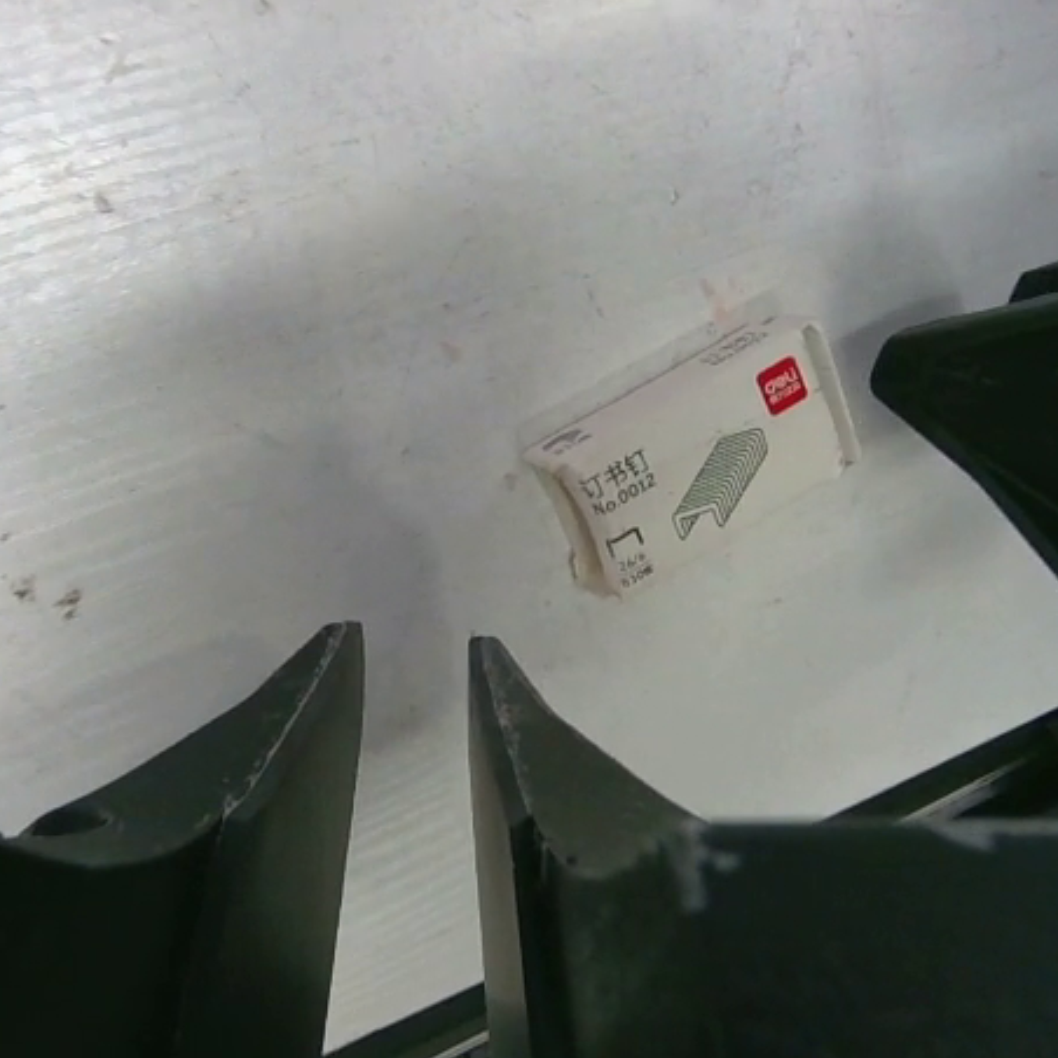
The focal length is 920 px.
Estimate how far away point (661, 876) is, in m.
0.032
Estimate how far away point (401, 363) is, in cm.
16.3
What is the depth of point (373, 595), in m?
0.172
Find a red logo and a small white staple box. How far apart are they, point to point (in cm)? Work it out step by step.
Red logo: pixel (782, 385), depth ≈ 16.4 cm
Small white staple box: pixel (677, 464), depth ≈ 16.2 cm
Offset in the image plane ≈ 2.4 cm
Depth offset = 16.4 − 16.2 = 0.2 cm
Total distance = √(offset in the image plane² + depth offset²) = √(2.4² + 0.2²) = 2.4 cm
